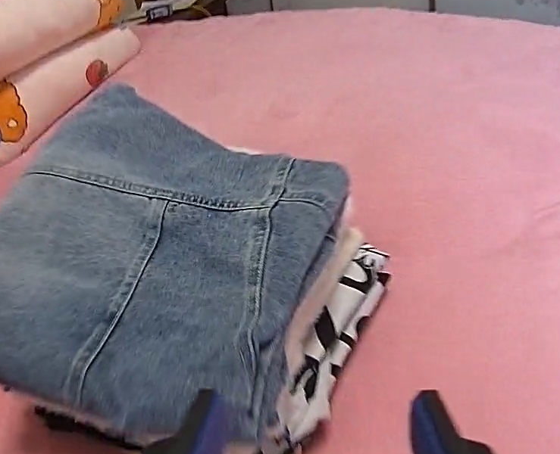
Of the two, the black-and-white printed garment near [345, 319] and the jeans near [148, 281], the one nearest the camera is the jeans.
Comparing the point at [349, 284] with the point at [245, 415], the nearer to the camera is the point at [245, 415].
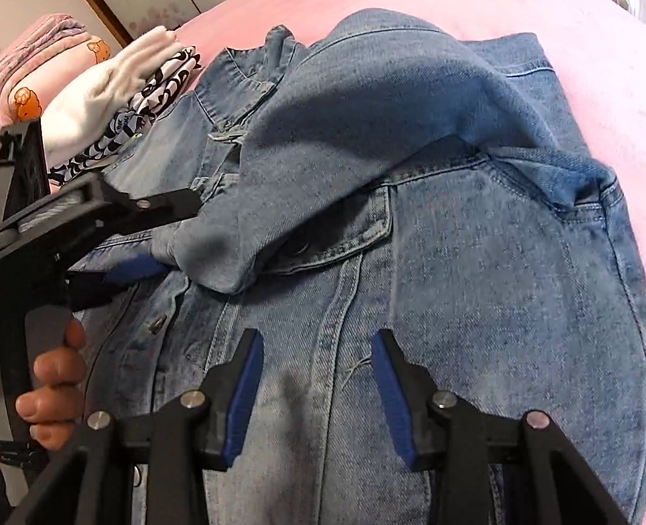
Of the two, the blue denim jacket near [448, 259] and the point at [381, 199], the one nearest the camera is the blue denim jacket near [448, 259].
Comparing the point at [385, 235] with the point at [509, 373], the nearer to the camera is the point at [509, 373].
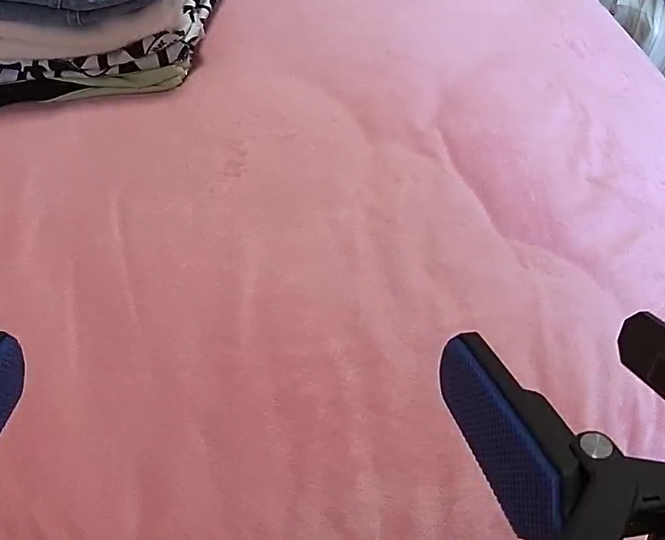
Of the two, the pink bedspread near [309, 149] and the point at [82, 457], the one nearest the camera is the point at [82, 457].
Comparing the point at [99, 27] with the point at [124, 301], the nearer to the camera is the point at [124, 301].
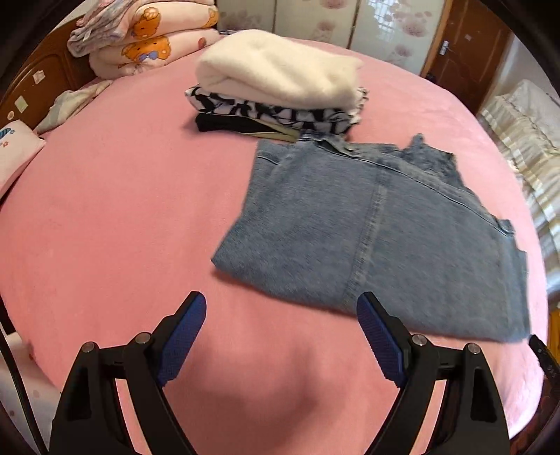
Of the two, the blue denim garment near [378, 238] and the point at [406, 315], the one nearest the camera is the point at [406, 315].
Comparing the pink bed near [122, 217] with the point at [192, 414], the nearer to the camera is the point at [192, 414].
